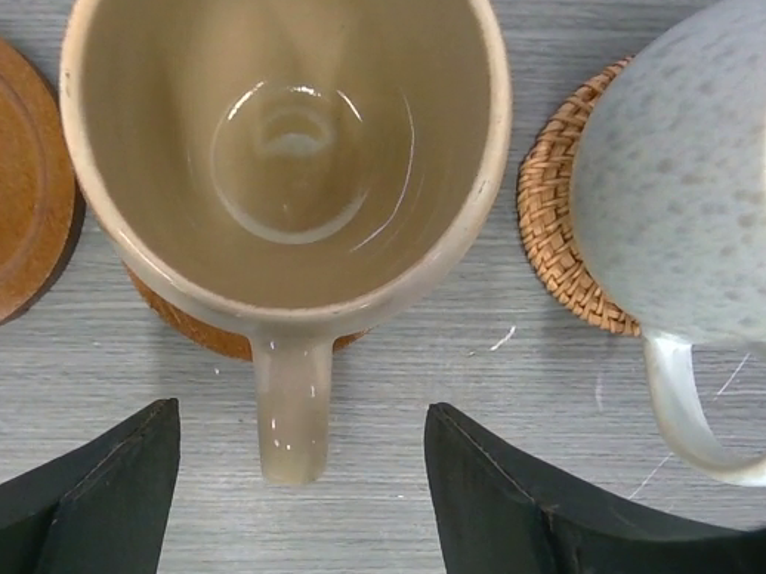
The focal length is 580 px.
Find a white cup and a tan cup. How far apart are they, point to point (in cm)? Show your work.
White cup: pixel (694, 176), depth ≈ 12.8 cm
Tan cup: pixel (284, 147), depth ≈ 19.4 cm
Offset in the image plane ≈ 9.8 cm
Depth offset = 19.4 − 12.8 = 6.6 cm
Distance = √(offset in the image plane² + depth offset²) = √(9.8² + 6.6²) = 11.8 cm
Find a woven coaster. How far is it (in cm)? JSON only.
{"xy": [553, 228], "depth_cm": 20.3}
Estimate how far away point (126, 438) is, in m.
0.114
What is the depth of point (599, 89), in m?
0.195
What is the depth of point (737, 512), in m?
0.228
